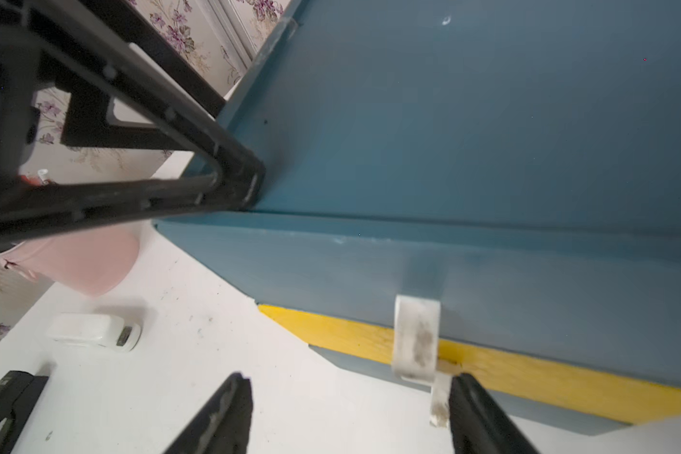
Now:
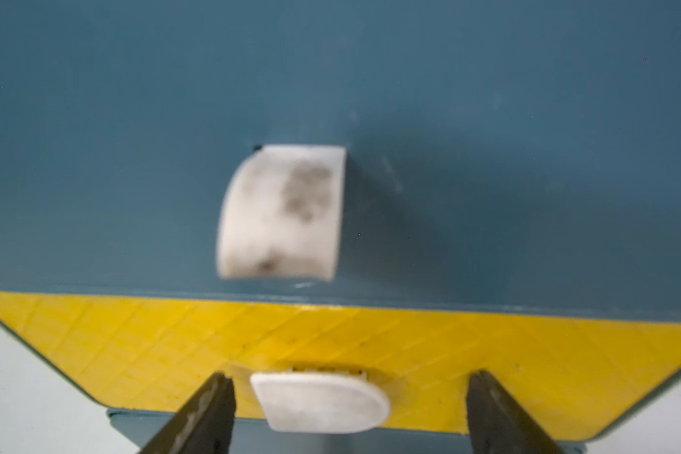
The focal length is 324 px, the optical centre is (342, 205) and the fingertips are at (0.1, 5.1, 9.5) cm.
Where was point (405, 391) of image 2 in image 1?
[484, 373]
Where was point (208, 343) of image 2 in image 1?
[364, 336]
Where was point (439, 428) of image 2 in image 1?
[506, 391]
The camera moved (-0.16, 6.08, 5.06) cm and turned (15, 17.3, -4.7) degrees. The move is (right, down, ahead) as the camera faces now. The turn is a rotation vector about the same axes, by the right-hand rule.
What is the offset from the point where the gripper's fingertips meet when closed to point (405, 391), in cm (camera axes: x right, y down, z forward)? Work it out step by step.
Match in image 1: (484, 373)
Lens distortion: small, but non-square pixels can throw off triangulation
Depth ≈ 9.7 cm
Right of the camera ≈ 1.9 cm
Down from the camera ≈ 5.2 cm
Offset = (right, down, depth) − fingertips = (1.9, 5.2, 9.7) − (0.1, 5.1, 9.5) = (1.8, 0.1, 0.2) cm
Is that point where the fingertips would close? yes
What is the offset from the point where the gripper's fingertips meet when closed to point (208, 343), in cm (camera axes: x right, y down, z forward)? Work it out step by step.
Match in image 1: (364, 336)
Lens distortion: small, but non-square pixels can throw off triangulation
Depth ≈ 9.1 cm
Right of the camera ≈ -3.8 cm
Down from the camera ≈ 3.6 cm
Offset = (right, down, depth) − fingertips = (-3.8, 3.6, 9.1) − (0.1, 5.1, 9.5) = (-3.9, -1.5, -0.4) cm
Is that point where the fingertips would close? maybe
